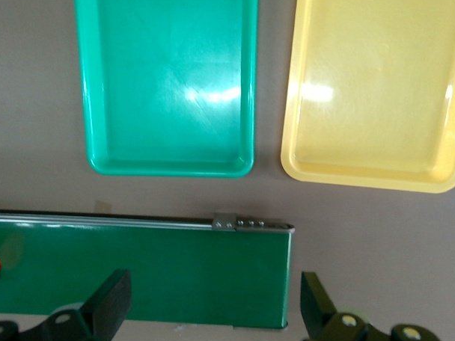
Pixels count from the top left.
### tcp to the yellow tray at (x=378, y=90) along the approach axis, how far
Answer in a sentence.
Along where the gripper points, the separation between its tips and the yellow tray at (x=378, y=90) is 27 centimeters.

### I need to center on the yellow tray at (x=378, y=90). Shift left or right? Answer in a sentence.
Relative to the end effector, the yellow tray at (x=378, y=90) falls on the right.

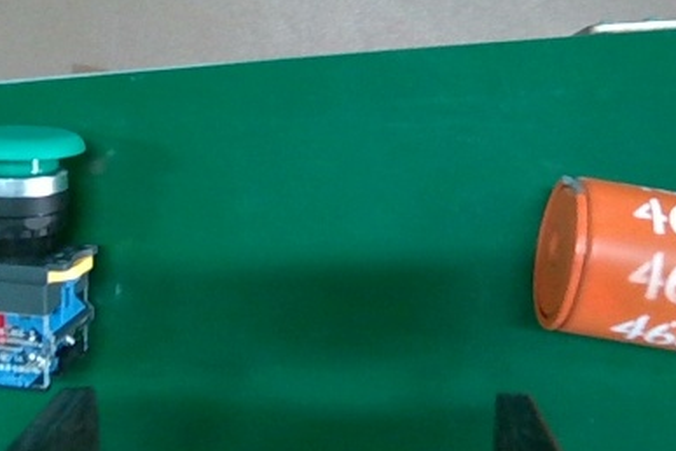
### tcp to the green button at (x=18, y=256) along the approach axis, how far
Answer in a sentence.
Along where the gripper points, the separation between its tips and the green button at (x=18, y=256) is 5 centimeters.

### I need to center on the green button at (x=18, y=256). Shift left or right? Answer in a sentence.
Relative to the end effector, the green button at (x=18, y=256) falls on the left.

